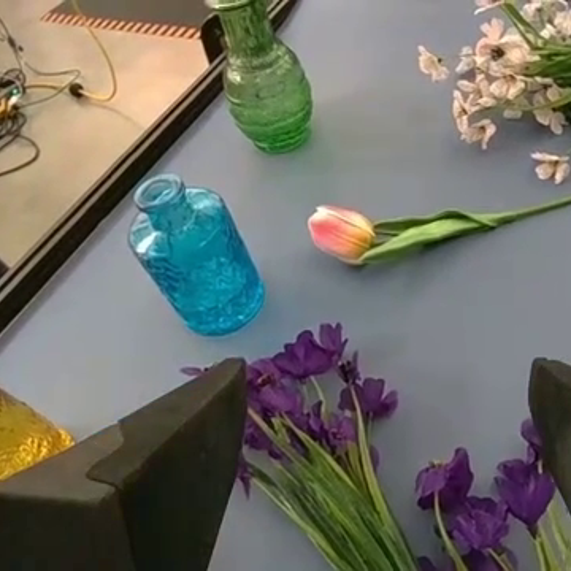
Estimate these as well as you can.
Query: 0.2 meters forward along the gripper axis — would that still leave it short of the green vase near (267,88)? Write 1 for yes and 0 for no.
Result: 1
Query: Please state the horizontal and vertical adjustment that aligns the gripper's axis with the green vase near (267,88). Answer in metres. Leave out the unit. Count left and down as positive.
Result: 0.075, -0.068
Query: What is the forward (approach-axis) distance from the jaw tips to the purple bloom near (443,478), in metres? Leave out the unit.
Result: 0.094
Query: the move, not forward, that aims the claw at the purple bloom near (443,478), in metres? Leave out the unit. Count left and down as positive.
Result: -0.035, 0.105
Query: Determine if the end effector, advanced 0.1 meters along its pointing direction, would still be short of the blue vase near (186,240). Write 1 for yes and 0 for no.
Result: 1
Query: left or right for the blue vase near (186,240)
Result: left
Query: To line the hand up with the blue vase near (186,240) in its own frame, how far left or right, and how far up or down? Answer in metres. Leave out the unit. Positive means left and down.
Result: 0.104, 0.020
